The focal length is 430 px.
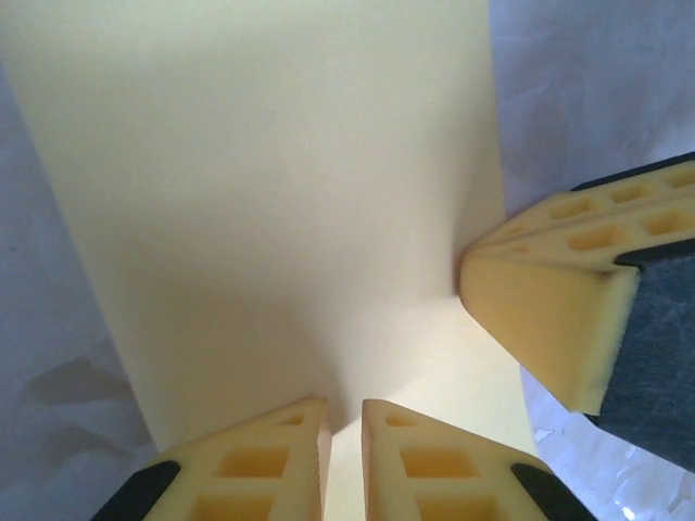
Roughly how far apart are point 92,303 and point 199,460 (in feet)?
0.097

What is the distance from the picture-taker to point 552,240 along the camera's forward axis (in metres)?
0.093

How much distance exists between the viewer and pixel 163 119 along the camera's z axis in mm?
67

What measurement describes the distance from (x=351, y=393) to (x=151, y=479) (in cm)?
4.8

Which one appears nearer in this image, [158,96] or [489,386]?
[158,96]

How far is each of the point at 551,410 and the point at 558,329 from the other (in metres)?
0.081

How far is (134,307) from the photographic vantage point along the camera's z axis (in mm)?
70

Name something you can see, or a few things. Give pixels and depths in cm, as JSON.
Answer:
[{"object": "paper", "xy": [273, 195], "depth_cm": 7.9}]

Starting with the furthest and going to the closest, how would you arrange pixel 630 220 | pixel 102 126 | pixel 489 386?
pixel 489 386
pixel 630 220
pixel 102 126

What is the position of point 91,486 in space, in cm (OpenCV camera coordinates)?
(-4.2, 3.8, 7.2)

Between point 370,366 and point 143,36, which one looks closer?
point 143,36

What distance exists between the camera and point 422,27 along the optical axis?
0.293ft

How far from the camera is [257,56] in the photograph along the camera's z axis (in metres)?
0.073

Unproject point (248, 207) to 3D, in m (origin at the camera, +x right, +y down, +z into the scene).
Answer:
(-0.017, -0.010, 0.077)

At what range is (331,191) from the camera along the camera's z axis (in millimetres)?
85

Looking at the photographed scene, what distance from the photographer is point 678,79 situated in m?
0.151

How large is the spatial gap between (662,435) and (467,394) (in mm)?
48

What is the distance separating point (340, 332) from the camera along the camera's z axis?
9.3cm
